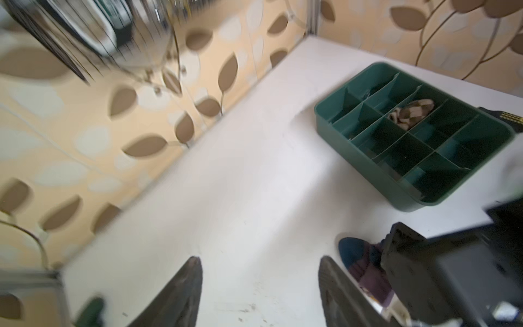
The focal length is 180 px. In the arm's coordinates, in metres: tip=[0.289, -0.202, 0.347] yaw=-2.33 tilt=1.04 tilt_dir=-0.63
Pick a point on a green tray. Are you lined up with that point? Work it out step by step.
Green tray: at (353, 147)
Where the gripper would land if lowered straight down: (293, 280)
Offset right in the image ≈ 0.157 m
Offset up in the image ≈ 0.229 m
Image right, in the arm's axes = (cos(yaw), sin(yaw)) = (cos(-2.33), sin(-2.33)) = (-0.688, -0.725)
Image up, in the arm's axes = (-sin(yaw), cos(yaw)) = (0.725, -0.688)
Move = offset right × image right + offset up × image up = 0.157 × (-0.688, -0.725) + 0.229 × (0.725, -0.688) = (0.058, -0.271) m
Goal = tip + move = (0.289, -0.202) + (0.058, -0.271) = (0.347, -0.473) m
Length of the move = √(0.058² + (-0.271)²) = 0.277 m
Lined up (within 0.02 m)? 0.277 ≥ 0.02, so no
